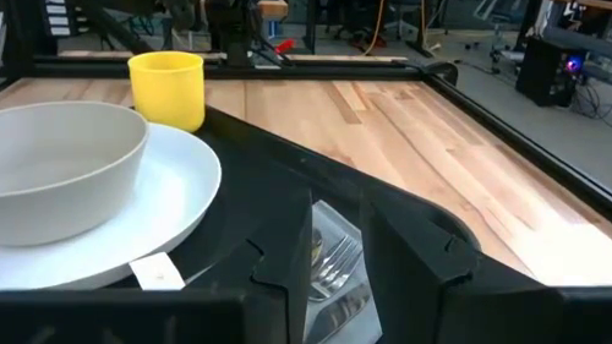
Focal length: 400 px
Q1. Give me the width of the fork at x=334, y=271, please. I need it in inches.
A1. 0.9

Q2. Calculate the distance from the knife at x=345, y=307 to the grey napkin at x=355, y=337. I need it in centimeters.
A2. 2.3

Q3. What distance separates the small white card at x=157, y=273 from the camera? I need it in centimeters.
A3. 27.1

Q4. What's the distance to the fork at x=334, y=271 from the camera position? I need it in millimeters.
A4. 299

